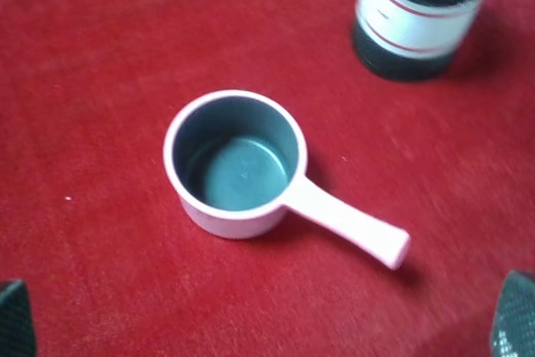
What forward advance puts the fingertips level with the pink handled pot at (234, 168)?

26.3 cm.

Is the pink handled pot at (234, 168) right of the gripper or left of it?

Left.

